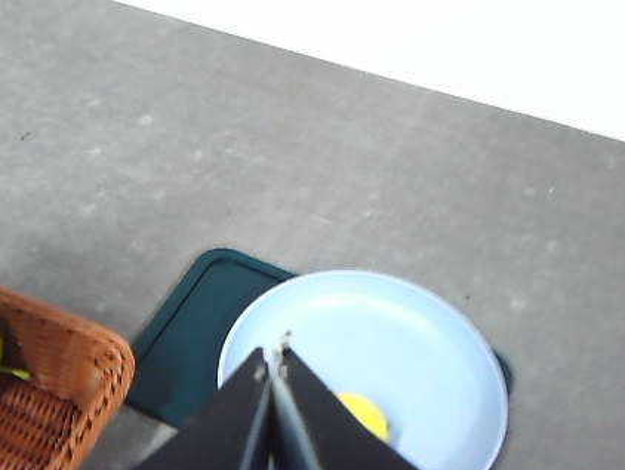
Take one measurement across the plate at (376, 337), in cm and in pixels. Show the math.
Real size ≈ 19.3 cm
Opposite edges: (252, 304), (505, 422)
Apparent size = sqrt((505 - 252)^2 + (422 - 304)^2) = 279 px
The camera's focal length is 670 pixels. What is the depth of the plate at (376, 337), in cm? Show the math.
Distance from the camera = focal length * real size / apparent size = 670 * 19.3 / 279 = 46.3 cm
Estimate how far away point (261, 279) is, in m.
0.552
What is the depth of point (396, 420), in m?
0.465
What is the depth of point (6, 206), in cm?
60.3
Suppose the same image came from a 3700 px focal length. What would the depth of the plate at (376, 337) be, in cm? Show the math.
Distance from the camera = focal length * real size / apparent size = 3700 * 19.3 / 279 = 255.9 cm
